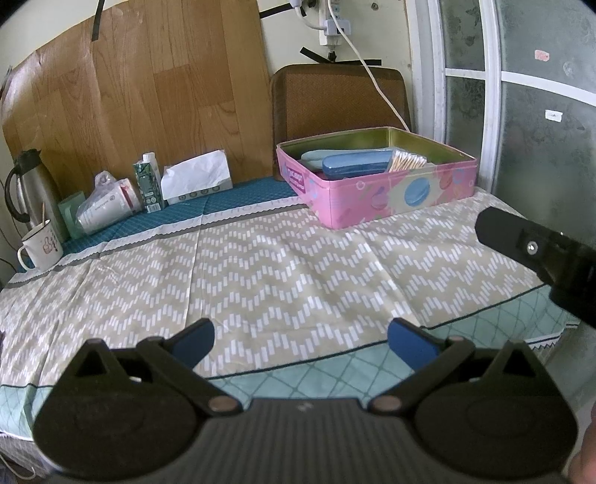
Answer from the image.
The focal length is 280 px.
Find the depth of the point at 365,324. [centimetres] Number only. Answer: 24
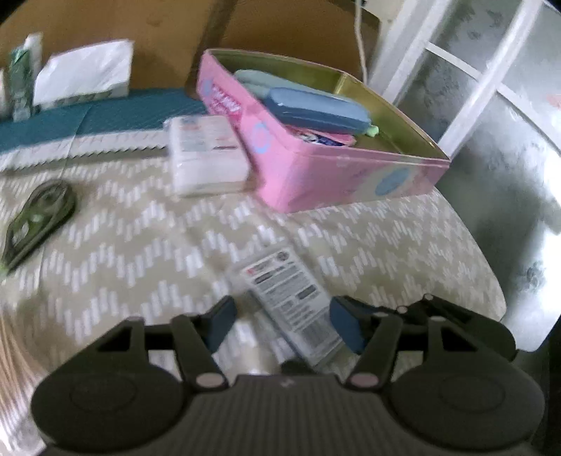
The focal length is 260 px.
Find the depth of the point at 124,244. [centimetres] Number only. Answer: 15
